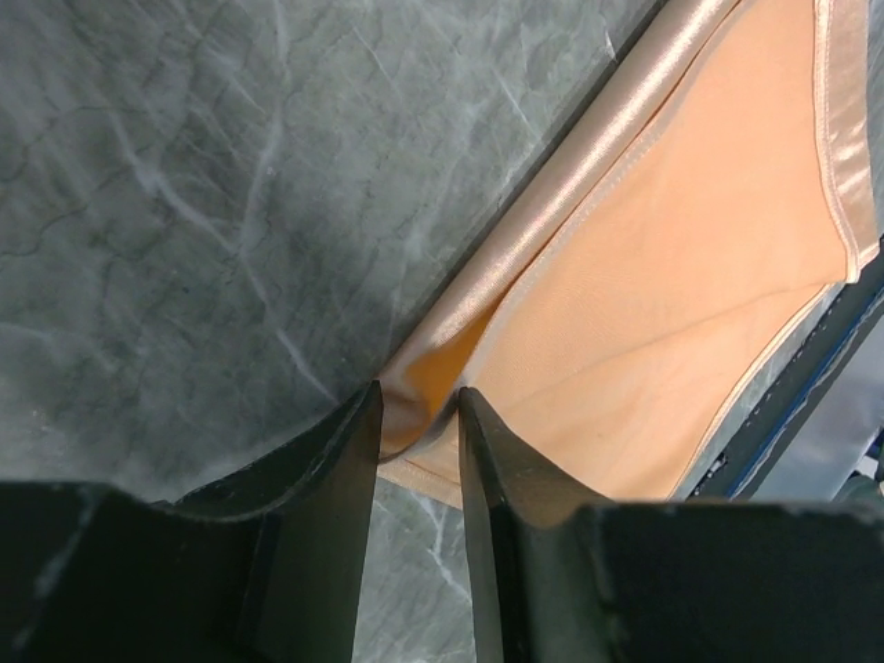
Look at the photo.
Q: How far forward is the shiny peach-orange satin napkin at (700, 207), measured from the fingertips along where the gripper points?
A) 5.1 centimeters
B) 9.5 centimeters
A: B) 9.5 centimeters
Q: Checking alignment with the shiny peach-orange satin napkin: does the arm go left or right?
A) left
B) right
A: B) right
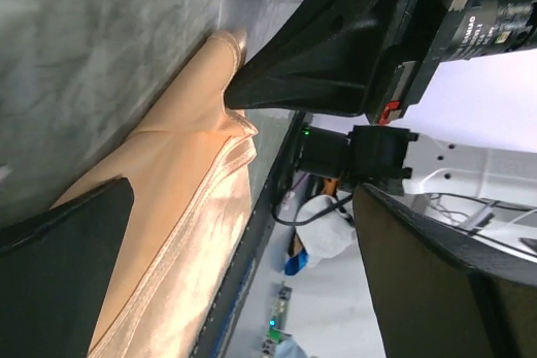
Q: How far forward is the shiny peach-orange satin napkin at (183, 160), measured from the fingertips along where the gripper points?
A) 2.1 centimeters
B) 1.2 centimeters
C) 0.7 centimeters
D) 3.6 centimeters
A: D) 3.6 centimeters
Q: Checking alignment with the shiny peach-orange satin napkin: does the arm go left or right?
A) left
B) right
A: A) left
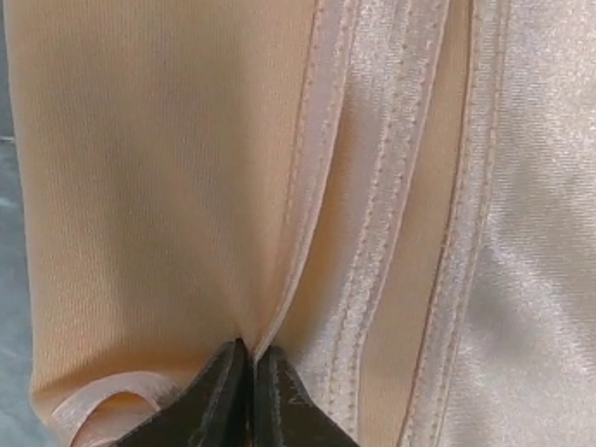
Q: How far forward is the shiny peach-orange satin napkin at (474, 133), measured from the fingertips along where the gripper points?
A) 2.5 centimeters
B) 4.2 centimeters
A: A) 2.5 centimeters
Q: Checking alignment with the shiny peach-orange satin napkin: does the arm go left or right?
A) right
B) left
A: A) right
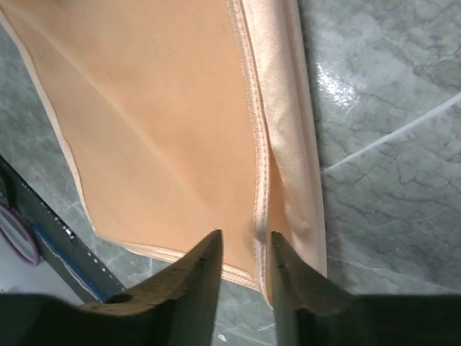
Q: How far forward is the shiny peach-orange satin napkin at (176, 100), measured from the fingertips along where the gripper points?
A) 2.1 centimeters
B) 15.5 centimeters
C) 8.0 centimeters
D) 4.1 centimeters
A: C) 8.0 centimeters
Q: Checking alignment with the shiny peach-orange satin napkin: does the arm go left or right?
A) left
B) right
A: A) left
